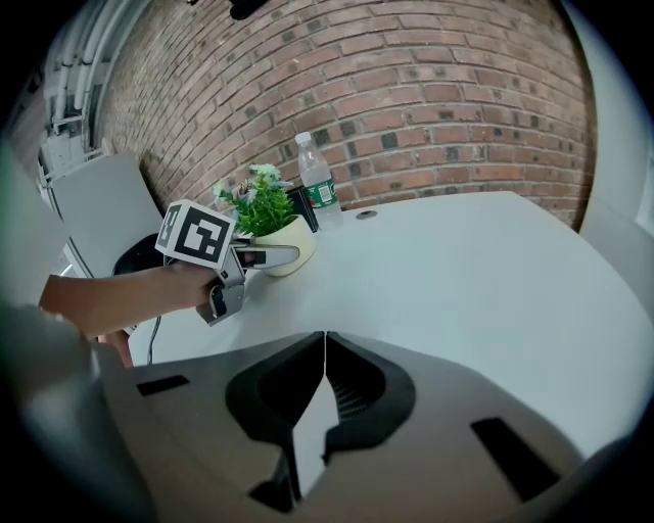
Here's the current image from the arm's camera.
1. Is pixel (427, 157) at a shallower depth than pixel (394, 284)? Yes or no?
no
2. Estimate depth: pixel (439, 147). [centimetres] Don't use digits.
thirty-one centimetres
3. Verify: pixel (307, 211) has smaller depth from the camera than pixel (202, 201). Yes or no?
yes
